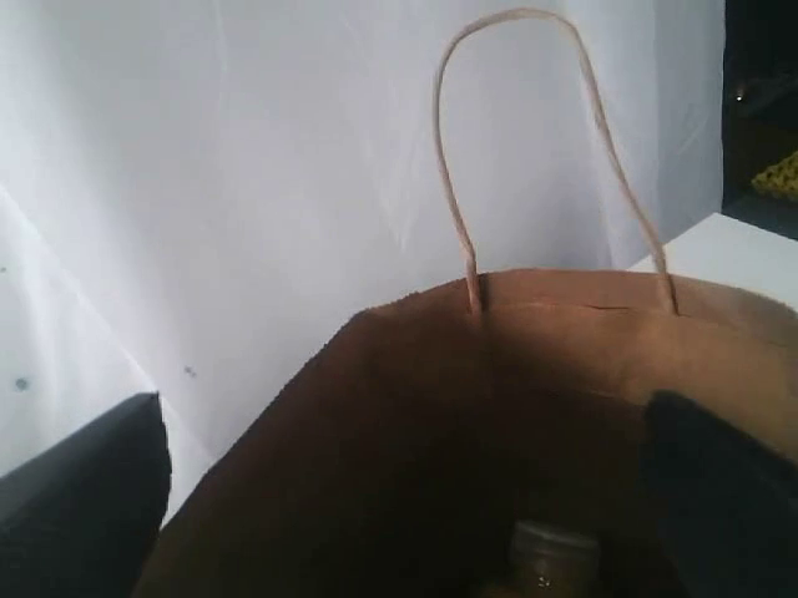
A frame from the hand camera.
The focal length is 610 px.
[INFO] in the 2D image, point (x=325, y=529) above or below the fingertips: below
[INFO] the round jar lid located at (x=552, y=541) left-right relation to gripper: right
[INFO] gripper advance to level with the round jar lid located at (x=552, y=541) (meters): 0.11
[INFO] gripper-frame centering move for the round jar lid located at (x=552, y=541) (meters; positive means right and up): [0.07, -0.14]
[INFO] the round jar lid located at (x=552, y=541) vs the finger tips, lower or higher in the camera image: lower
